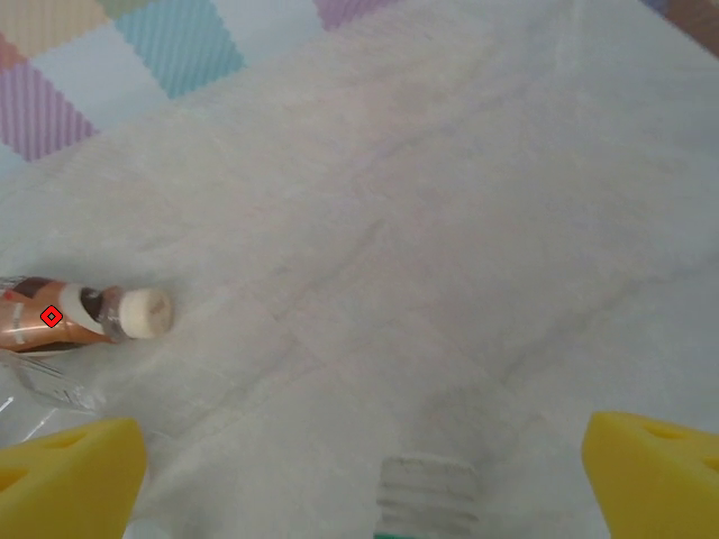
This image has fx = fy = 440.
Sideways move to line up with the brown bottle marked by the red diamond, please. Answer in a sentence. It's 191 mm left.
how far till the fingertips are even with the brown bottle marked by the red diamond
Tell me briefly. The brown bottle marked by the red diamond: 163 mm.
